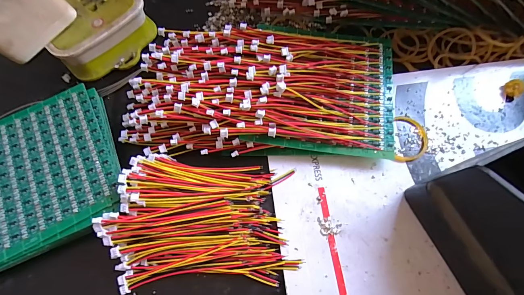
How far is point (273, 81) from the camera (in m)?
0.178
